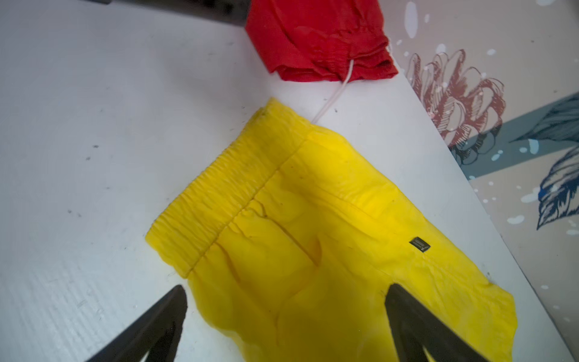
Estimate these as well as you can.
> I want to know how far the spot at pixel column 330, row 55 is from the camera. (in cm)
30.2 centimetres
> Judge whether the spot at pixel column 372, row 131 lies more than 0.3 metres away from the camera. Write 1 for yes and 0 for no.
1
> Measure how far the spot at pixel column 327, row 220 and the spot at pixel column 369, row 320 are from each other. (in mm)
111 millimetres
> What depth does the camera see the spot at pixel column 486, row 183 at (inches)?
18.4 inches
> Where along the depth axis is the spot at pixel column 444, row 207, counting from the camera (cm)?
38.5 centimetres
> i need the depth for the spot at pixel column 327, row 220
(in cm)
24.0 centimetres
